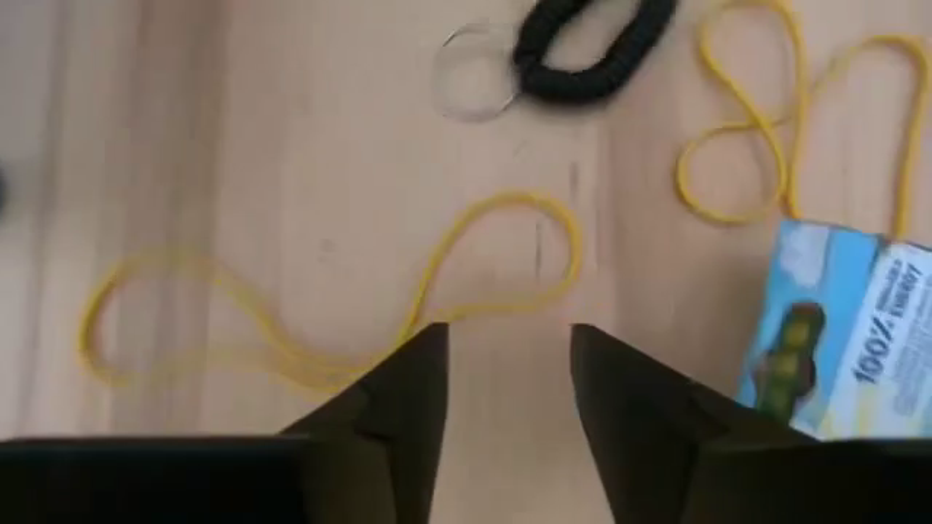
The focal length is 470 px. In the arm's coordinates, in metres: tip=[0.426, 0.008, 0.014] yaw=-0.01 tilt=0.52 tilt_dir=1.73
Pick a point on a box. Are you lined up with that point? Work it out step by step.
Box: pixel (839, 357)
Spot straight below the gripper: (514, 347)
Gap right in the picture ≈ 0.070 m
Gap up in the picture ≈ -0.003 m
Picture right, in the arm's axes = (cos(yaw), sin(yaw)) = (cos(-0.01), sin(-0.01)) = (1.000, -0.010)
Picture up, in the arm's axes = (-sin(yaw), cos(yaw)) = (0.010, 1.000)
Move = gap right × picture right + gap up × picture up = 0.070 × (1.000, -0.010) + (-0.003) × (0.010, 1.000) = (0.070, -0.004) m
New position = tip + move = (0.426, 0.008) + (0.070, -0.004) = (0.496, 0.004) m
Distance to move = √(0.070² + (-0.004)²) = 0.070 m
Lined up (within 0.02 m)? 0.070 ≥ 0.02, so no
